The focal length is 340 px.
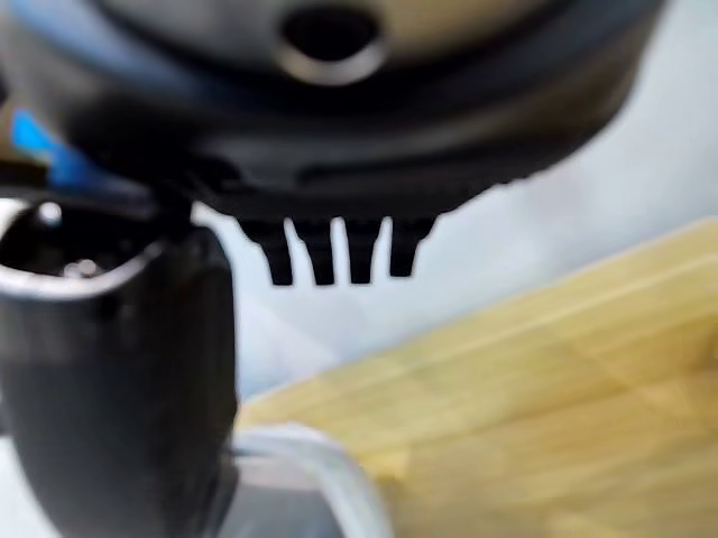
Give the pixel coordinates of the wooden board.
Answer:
(539,370)

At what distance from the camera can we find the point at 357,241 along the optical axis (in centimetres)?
10.4

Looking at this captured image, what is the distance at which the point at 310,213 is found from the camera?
0.238 feet

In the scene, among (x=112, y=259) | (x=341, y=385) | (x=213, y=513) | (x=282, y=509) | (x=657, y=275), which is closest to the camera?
(x=112, y=259)

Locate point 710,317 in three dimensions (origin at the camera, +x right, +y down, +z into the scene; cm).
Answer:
(20.2, 2.1, 18.9)

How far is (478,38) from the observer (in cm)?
4.2

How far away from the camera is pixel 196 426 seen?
0.074 meters

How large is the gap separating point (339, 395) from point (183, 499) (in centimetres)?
21.9

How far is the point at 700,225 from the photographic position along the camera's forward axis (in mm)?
191

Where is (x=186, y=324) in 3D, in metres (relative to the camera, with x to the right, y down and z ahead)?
(-0.034, 0.009, 0.067)

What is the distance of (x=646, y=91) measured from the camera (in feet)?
0.656

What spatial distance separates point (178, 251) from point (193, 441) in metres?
0.042

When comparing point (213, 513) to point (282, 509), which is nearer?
point (213, 513)

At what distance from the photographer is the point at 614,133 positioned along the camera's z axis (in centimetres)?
21.0

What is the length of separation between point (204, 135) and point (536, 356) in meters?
0.237

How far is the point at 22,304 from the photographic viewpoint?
52 millimetres

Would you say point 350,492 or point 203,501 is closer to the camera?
point 203,501

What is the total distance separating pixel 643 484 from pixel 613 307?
10.1cm
